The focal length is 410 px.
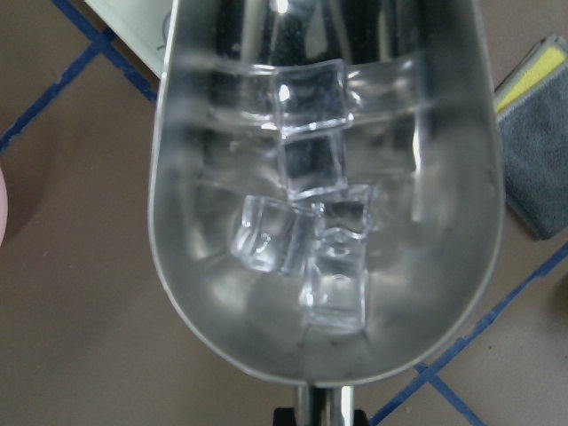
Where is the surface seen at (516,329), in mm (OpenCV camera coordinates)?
(211, 107, 370)

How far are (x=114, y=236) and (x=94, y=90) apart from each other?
11.9cm

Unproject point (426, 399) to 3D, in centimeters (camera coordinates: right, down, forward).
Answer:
(13.1, 17.3, 37.6)

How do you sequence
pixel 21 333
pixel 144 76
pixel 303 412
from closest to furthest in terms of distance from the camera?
pixel 303 412
pixel 144 76
pixel 21 333

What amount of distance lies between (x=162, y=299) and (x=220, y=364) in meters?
0.08

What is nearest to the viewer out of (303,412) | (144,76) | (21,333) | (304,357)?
(303,412)

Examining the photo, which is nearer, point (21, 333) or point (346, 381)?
point (346, 381)

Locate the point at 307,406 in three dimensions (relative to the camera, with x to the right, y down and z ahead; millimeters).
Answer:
(7, 61, 128)

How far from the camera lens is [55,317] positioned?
1.144ft

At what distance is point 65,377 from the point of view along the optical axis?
1.169 ft

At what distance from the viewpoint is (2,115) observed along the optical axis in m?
0.32

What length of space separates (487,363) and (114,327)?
33.5 cm

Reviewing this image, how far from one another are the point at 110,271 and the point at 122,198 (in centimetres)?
6.3

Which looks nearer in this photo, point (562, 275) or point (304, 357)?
point (304, 357)

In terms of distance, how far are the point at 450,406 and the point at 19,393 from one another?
0.39 meters

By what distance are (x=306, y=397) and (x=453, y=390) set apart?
1.006ft

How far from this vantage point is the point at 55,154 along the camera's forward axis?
33.0 cm

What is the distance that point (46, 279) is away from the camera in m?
0.34

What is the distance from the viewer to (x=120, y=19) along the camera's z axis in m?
0.32

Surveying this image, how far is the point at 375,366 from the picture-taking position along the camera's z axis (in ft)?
0.48

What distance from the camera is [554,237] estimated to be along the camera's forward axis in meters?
0.36

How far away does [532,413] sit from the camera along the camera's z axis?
1.257ft
